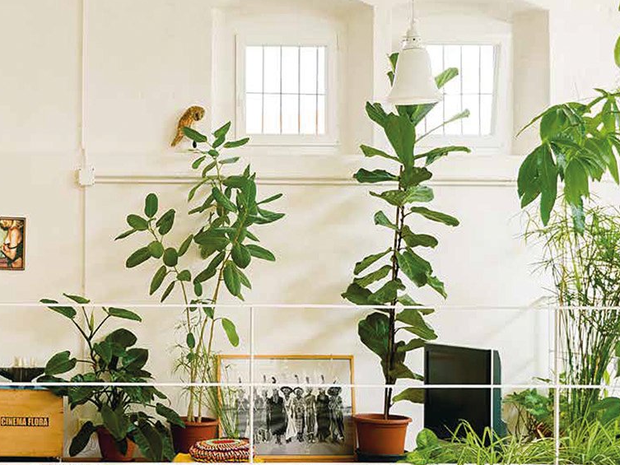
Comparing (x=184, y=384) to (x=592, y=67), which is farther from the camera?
(x=592, y=67)

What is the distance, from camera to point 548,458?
13.8ft

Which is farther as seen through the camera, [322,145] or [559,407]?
[322,145]

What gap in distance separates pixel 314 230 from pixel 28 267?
4.40 ft

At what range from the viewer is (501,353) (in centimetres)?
631

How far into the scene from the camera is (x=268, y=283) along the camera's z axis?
6.19 meters

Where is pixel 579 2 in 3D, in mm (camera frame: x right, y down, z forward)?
(1281, -1091, 6360)

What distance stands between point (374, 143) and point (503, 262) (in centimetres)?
84

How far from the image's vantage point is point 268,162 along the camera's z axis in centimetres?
621

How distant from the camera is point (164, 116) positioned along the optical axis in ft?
20.3

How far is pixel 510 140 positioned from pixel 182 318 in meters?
1.84

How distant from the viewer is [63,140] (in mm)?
6141

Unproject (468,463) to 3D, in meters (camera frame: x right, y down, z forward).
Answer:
(0.50, 0.73, 4.18)

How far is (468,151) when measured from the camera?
618 centimetres

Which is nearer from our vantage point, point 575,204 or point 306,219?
point 575,204

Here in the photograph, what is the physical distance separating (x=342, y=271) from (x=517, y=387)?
981 mm

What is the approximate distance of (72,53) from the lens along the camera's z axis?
20.2 feet

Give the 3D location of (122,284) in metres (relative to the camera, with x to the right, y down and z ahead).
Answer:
(-0.87, 0.24, 6.16)

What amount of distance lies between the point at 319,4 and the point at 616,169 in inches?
98.0

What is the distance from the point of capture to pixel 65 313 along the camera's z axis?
5.87m

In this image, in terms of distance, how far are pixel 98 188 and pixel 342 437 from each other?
1.63m
